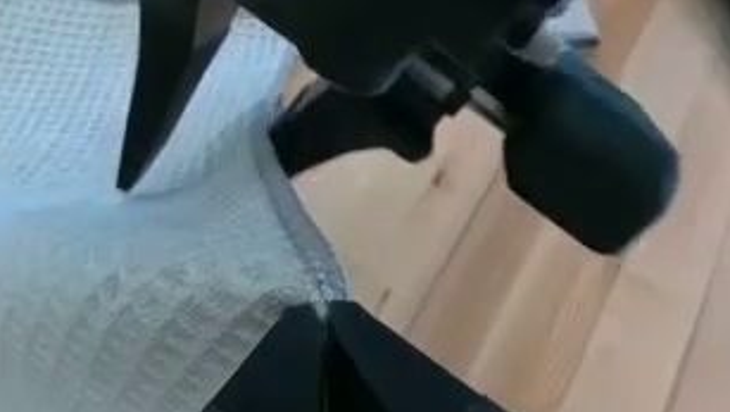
[request] Which of the two, the point at <488, 13> or the point at <481, 410>, is further from the camera?
[reply] The point at <488, 13>
[request] Depth comparison between the point at <253, 396> and the point at <609, 348>: which is farther?
[reply] The point at <609, 348>
[request] What is the distance between the camera and the point at <464, 136>?
[reply] 42.8 cm
[request] Please compute the straight-line distance between the point at <609, 348> and the point at <386, 182>.
[reply] 13.4 cm
[request] distance camera the point at <514, 282>
[reply] 39.4 cm
[request] What is the depth value of the point at <386, 182>?
[reply] 39.8 cm
